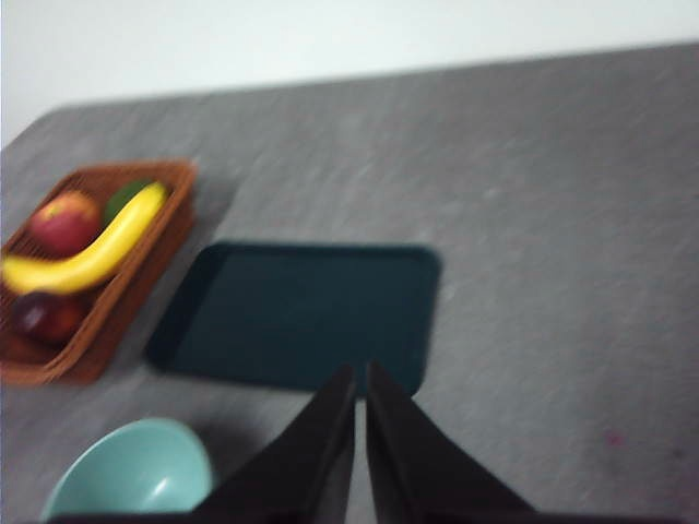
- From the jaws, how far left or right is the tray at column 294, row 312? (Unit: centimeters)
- left 6.0 cm
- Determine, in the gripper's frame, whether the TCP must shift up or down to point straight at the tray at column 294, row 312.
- down
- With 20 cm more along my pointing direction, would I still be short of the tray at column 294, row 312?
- yes
